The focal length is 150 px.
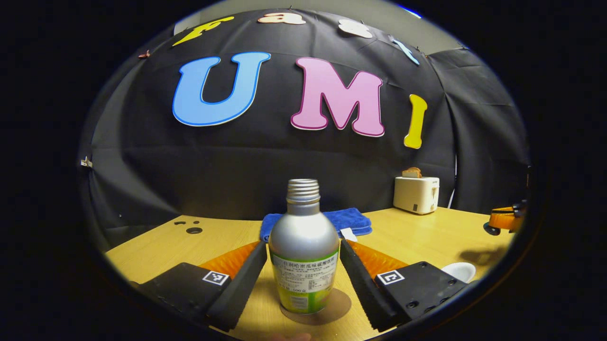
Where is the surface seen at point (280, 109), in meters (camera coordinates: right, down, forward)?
(-0.058, -0.197, 0.370)

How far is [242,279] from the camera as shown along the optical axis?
7.1 centimetres

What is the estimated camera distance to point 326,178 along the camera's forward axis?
46.1 centimetres

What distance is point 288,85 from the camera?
35.9cm

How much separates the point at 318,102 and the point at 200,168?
398 mm

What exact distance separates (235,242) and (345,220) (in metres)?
0.310

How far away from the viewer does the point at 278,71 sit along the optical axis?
13.52 inches

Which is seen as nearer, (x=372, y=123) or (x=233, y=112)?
(x=233, y=112)

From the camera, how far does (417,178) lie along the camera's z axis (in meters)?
0.463

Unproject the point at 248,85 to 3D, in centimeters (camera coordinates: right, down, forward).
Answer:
(-14.8, -27.1, 32.7)

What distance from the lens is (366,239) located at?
12.91 inches

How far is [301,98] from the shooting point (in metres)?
0.374

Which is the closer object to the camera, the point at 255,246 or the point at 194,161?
the point at 255,246

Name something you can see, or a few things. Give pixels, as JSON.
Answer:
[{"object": "round brown coaster", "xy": [334, 308]}, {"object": "silver water bottle", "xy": [303, 250]}]

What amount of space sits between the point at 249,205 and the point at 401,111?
70.1cm

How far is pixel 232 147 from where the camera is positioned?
372 millimetres

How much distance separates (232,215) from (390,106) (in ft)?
2.363

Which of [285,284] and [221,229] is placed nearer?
[285,284]
